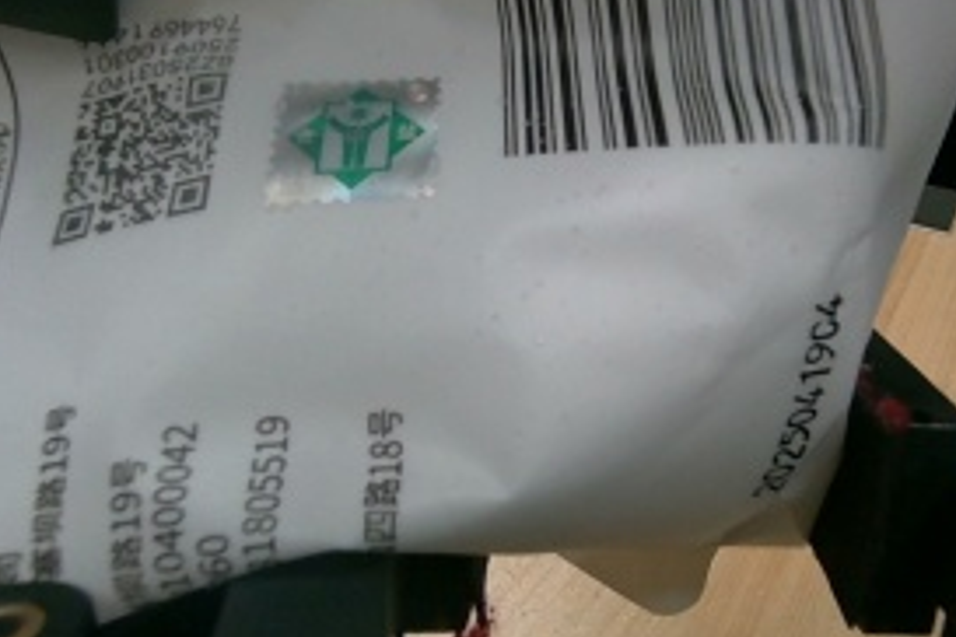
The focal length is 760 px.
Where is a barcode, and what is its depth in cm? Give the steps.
Location: (691, 22)
Endpoints: (501, 28), (872, 18)
Size in the image = √((872 - 501)² + (28 - 18)²) = 371 px
Physical size ≈ 2.9 cm
Depth = focal length · physical size / size in the image = 760 · 2.9 / 371 = 5.9 cm
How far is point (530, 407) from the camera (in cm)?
5.5
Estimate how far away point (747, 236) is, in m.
0.057
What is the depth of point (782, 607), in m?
0.193
